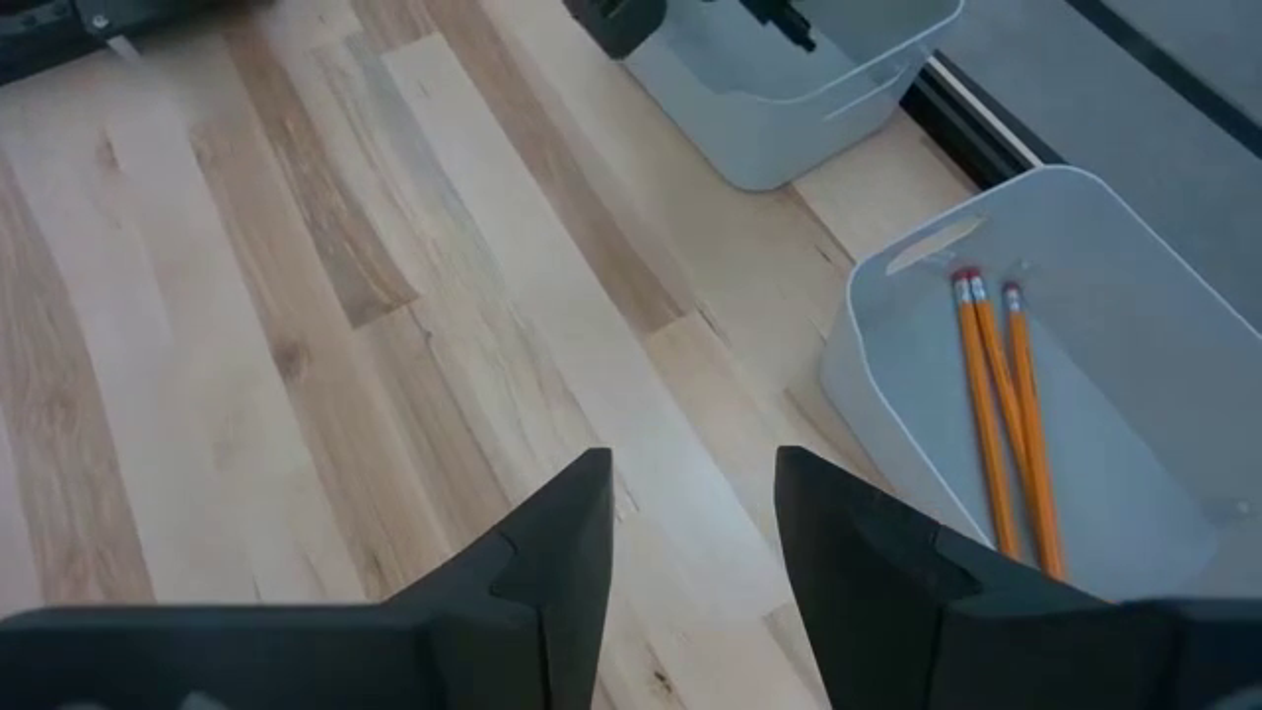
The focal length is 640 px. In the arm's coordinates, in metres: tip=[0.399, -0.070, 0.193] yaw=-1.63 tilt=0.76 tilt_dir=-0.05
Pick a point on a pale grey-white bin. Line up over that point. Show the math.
Pale grey-white bin: pixel (1146, 346)
Where the gripper would land: (662, 568)
Error right in the image: about 0.227 m
Error up in the image: about 0.096 m
Image right, in the arm's axes = (cos(yaw), sin(yaw)) = (cos(-1.63), sin(-1.63)) = (-0.059, -0.998)
Image up, in the arm's axes = (-sin(yaw), cos(yaw)) = (0.998, -0.059)
Move = error right * image right + error up * image up = 0.227 * (-0.059, -0.998) + 0.096 * (0.998, -0.059) = (0.082, -0.232) m
Goal = tip + move = (0.399, -0.070) + (0.082, -0.232) = (0.481, -0.302) m
Length of the move = sqrt(0.082^2 + (-0.232)^2) = 0.246 m
Lined up already (within 0.02 m)? 0.246 >= 0.02, so no
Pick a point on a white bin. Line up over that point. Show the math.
White bin: pixel (777, 135)
Where the gripper would land: (662, 568)
Error right in the image: about 0.060 m
Error up in the image: about 0.209 m
Image right, in the arm's axes = (cos(yaw), sin(yaw)) = (cos(-1.63), sin(-1.63)) = (-0.059, -0.998)
Image up, in the arm's axes = (-sin(yaw), cos(yaw)) = (0.998, -0.059)
Move = error right * image right + error up * image up = 0.060 * (-0.059, -0.998) + 0.209 * (0.998, -0.059) = (0.205, -0.072) m
Goal = tip + move = (0.399, -0.070) + (0.205, -0.072) = (0.604, -0.142) m
Length of the move = sqrt(0.205^2 + (-0.072)^2) = 0.217 m
Lined up already (within 0.02 m)? 0.217 >= 0.02, so no
